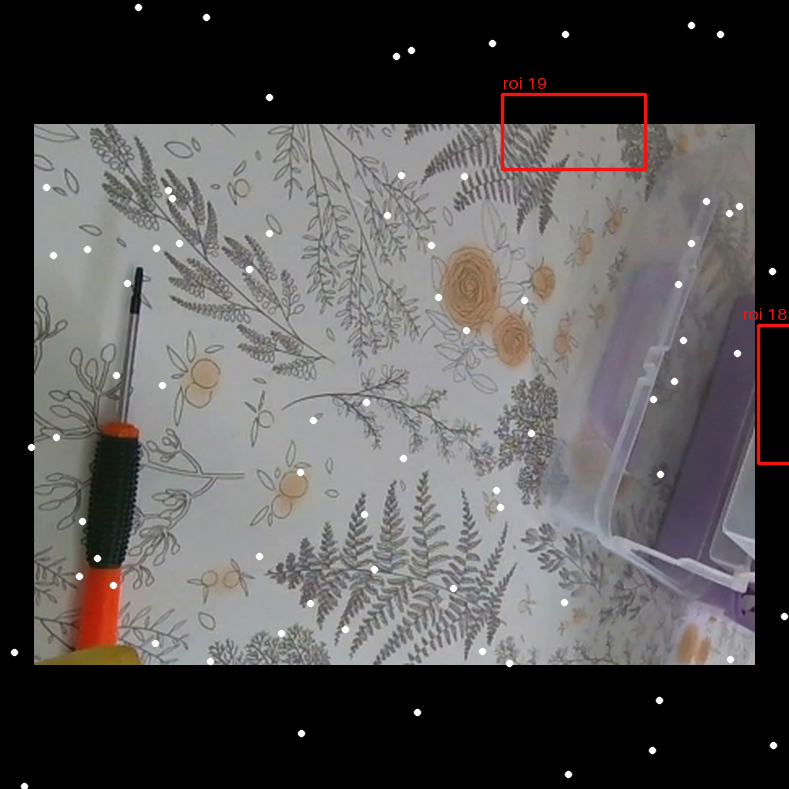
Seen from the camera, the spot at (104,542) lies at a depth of 8.1 inches.
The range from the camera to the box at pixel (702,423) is 18.7 inches.
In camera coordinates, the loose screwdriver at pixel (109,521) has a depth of 8.1 inches.
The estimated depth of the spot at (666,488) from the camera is 18.3 inches.
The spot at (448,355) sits 12.1 inches from the camera.
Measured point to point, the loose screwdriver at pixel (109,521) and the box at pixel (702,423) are 16.8 inches apart.
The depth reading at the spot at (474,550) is 13.1 inches.
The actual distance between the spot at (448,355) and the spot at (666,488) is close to 10.1 inches.
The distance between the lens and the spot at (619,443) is 12.8 inches.
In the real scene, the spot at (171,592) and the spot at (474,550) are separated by 6.3 inches, point to point.
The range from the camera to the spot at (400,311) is 11.3 inches.
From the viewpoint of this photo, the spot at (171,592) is 9.1 inches away.
